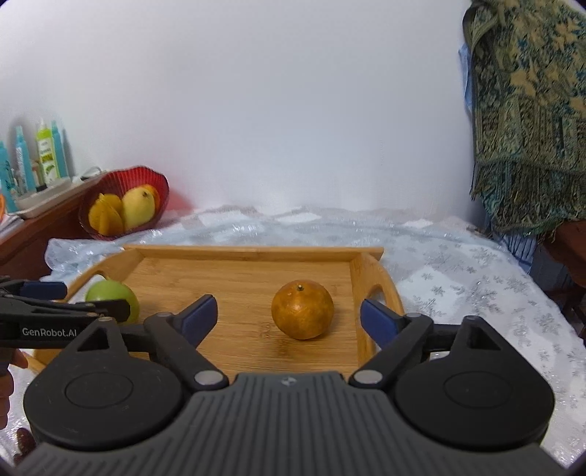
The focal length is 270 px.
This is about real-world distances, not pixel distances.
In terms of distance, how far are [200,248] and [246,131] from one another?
336mm

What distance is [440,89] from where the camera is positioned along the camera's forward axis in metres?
0.487

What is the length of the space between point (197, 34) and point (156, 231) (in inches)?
18.20

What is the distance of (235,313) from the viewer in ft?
0.882

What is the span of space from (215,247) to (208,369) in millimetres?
319

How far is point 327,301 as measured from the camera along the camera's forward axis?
0.224m

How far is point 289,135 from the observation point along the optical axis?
581 millimetres

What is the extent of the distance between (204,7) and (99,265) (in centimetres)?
59.6

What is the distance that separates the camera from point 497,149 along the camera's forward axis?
0.420 meters

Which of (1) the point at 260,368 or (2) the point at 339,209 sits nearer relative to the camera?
(1) the point at 260,368

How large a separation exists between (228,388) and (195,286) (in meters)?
0.281

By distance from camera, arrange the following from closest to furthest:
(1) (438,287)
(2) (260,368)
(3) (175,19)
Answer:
(2) (260,368) → (1) (438,287) → (3) (175,19)

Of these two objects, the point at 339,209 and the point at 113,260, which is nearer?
the point at 113,260

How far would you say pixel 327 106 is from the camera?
544 millimetres

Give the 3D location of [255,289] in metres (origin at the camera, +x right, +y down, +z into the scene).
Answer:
(-0.038, 0.063, 0.304)

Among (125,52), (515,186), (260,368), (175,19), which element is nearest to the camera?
(260,368)

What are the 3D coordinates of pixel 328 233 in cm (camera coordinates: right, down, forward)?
(6.5, 0.1, 45.0)

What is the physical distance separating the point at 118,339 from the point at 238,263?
11.37 inches

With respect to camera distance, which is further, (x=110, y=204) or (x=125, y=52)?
(x=125, y=52)

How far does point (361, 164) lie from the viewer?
1.940 feet

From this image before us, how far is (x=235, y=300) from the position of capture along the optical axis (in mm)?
289

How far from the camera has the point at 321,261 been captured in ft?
1.132

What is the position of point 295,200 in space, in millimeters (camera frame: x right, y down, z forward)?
(15, -77, 645)
